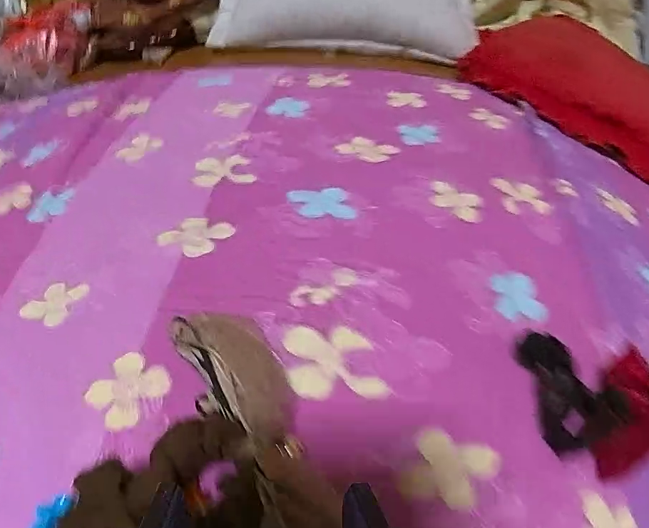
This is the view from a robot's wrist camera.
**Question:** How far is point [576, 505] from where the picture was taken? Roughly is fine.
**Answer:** About 15 cm

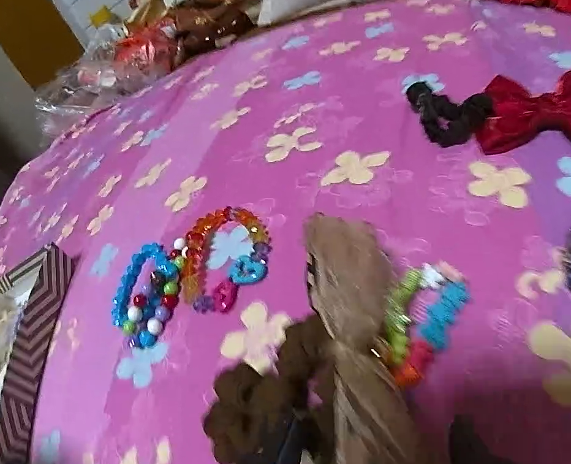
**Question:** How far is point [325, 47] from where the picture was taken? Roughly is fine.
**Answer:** About 42 cm

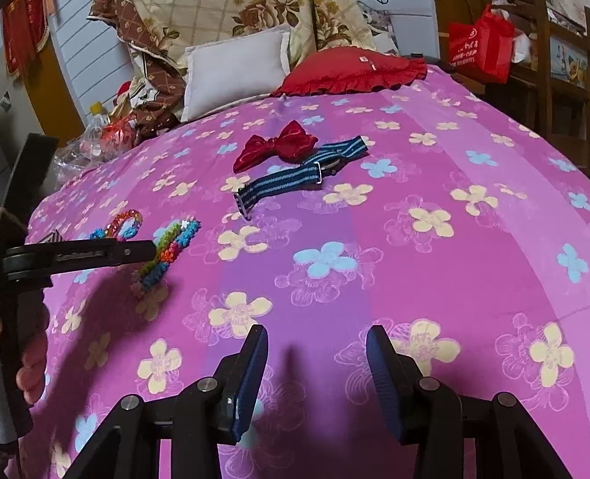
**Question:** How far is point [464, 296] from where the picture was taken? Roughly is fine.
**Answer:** About 14 cm

